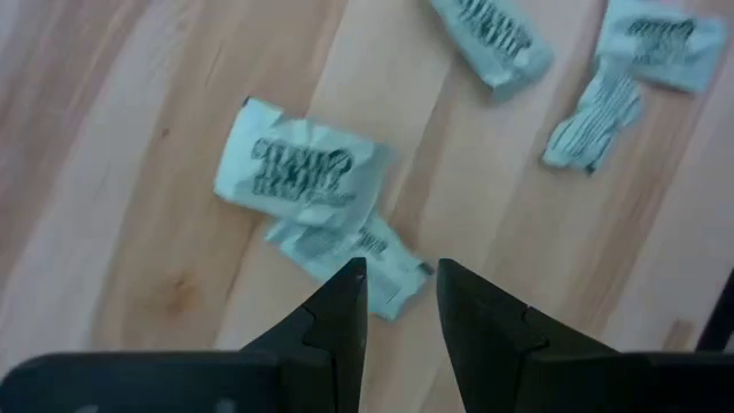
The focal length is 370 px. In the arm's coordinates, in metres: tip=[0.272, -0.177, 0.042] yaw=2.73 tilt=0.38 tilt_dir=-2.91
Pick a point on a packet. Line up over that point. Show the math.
Packet: pixel (301, 173)
Where the gripper would land: (371, 250)
Error right in the picture ≈ -0.026 m
Error up in the picture ≈ 0.029 m
Picture right, in the arm's axes = (cos(yaw), sin(yaw)) = (cos(2.73), sin(2.73)) = (-0.916, 0.400)
Picture up, in the arm's axes = (-sin(yaw), cos(yaw)) = (-0.400, -0.916)
Move = error right × picture right + error up × picture up = -0.026 × (-0.916, 0.400) + 0.029 × (-0.400, -0.916) = (0.012, -0.037) m
Target = tip + move = (0.272, -0.177) + (0.012, -0.037) = (0.284, -0.214) m
Length of the move = √(0.012² + (-0.037)²) = 0.039 m
Lined up already (within 0.02 m)? 0.039 ≥ 0.02, so no
